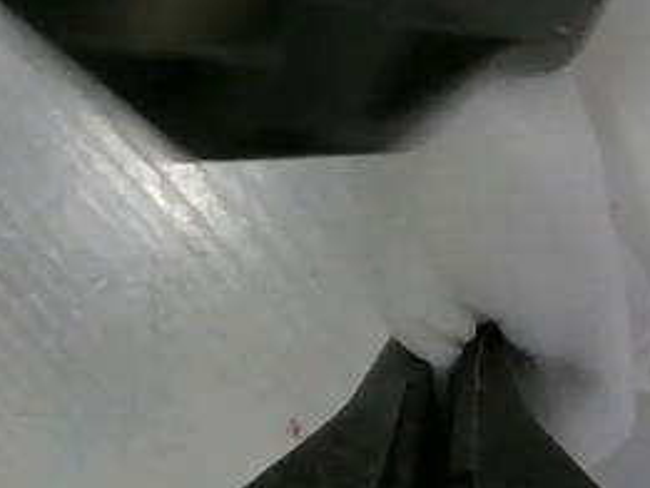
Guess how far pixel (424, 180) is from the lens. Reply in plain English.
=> The distance from the camera to pixel (424, 180) is 0.14 meters.
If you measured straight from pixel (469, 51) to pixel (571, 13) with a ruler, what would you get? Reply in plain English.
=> The actual distance between pixel (469, 51) and pixel (571, 13) is close to 0.03 meters.
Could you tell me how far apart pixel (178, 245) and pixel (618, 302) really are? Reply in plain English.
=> The 3D distance between pixel (178, 245) and pixel (618, 302) comes to 0.07 meters.
